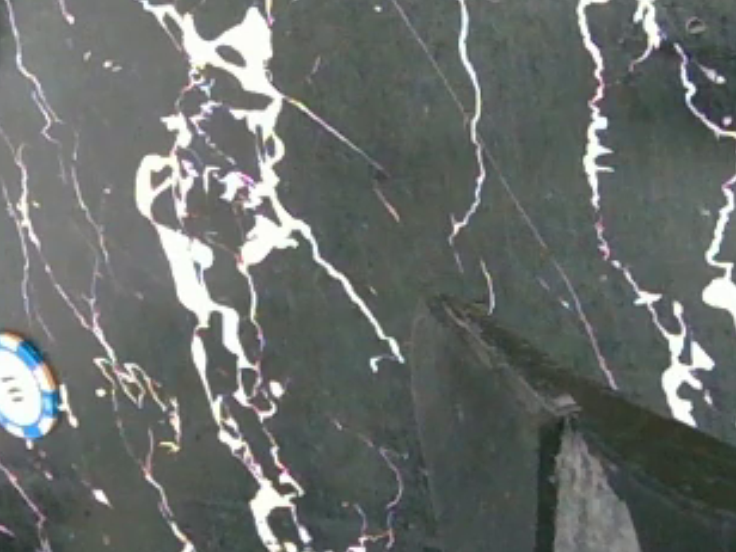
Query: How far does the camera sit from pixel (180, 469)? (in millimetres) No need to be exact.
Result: 327 mm
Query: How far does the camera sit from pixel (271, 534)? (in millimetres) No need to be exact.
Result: 317 mm
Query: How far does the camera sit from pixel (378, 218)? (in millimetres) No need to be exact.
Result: 258 mm
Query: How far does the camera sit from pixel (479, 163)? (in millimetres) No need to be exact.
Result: 240 mm
